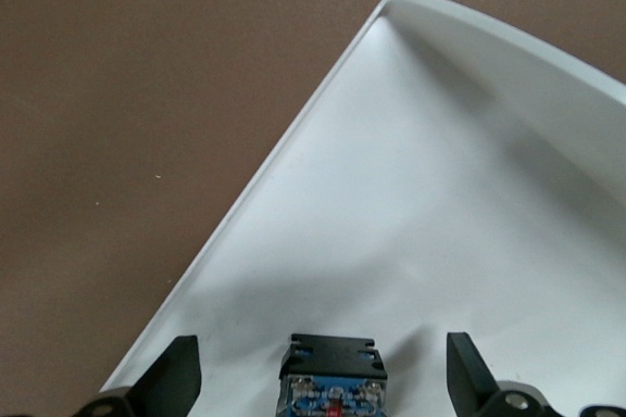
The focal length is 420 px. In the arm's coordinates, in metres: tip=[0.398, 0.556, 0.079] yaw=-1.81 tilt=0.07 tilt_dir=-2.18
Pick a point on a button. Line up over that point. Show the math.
Button: at (332, 388)
Spot straight below the gripper: (322, 341)
Error right in the picture ≈ 0.003 m
Error up in the picture ≈ -0.003 m
Picture right, in the arm's axes = (cos(yaw), sin(yaw)) = (cos(-1.81), sin(-1.81)) = (-0.237, -0.972)
Picture up, in the arm's axes = (-sin(yaw), cos(yaw)) = (0.972, -0.237)
Move = error right × picture right + error up × picture up = 0.003 × (-0.237, -0.972) + (-0.003) × (0.972, -0.237) = (-0.004, -0.002) m
Goal = tip + move = (0.398, 0.556) + (-0.004, -0.002) = (0.394, 0.554) m
Length of the move = √((-0.004)² + (-0.002)²) = 0.004 m
Lined up before moving (within 0.02 m)? 0.004 < 0.02, so yes
